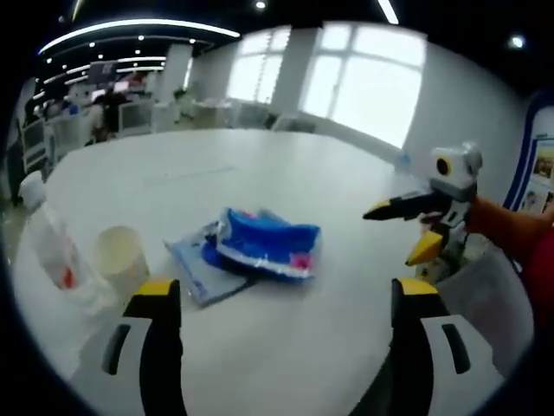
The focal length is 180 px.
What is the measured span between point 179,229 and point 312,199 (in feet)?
1.109

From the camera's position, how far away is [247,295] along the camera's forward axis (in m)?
0.214

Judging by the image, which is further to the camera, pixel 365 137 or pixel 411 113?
pixel 365 137

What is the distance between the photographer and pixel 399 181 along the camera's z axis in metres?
1.019

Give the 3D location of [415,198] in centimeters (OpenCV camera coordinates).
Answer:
(19.0, -0.8, 21.5)

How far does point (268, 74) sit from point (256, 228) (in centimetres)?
369.2

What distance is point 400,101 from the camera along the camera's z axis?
1.708 m

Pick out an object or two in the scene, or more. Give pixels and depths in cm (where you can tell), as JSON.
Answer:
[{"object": "paper cup", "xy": [119, 258]}, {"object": "pale blue booklet", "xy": [192, 270], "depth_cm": 21.0}, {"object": "round white table", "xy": [260, 165], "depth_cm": 62.4}, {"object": "blue snack packet", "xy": [268, 243], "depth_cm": 24.4}, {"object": "clear plastic bag", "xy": [492, 299]}]

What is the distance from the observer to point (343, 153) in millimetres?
1237

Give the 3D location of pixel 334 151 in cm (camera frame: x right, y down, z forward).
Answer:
(35.9, -36.9, 123.3)

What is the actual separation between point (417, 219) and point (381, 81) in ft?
7.229

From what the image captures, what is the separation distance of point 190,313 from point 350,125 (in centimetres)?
264.2

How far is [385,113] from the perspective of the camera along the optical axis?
189.2cm

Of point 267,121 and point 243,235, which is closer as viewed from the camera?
point 243,235

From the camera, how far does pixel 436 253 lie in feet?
0.458

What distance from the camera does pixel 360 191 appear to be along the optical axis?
64.0cm

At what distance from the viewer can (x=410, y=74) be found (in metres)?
1.462

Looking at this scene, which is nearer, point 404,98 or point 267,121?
point 404,98
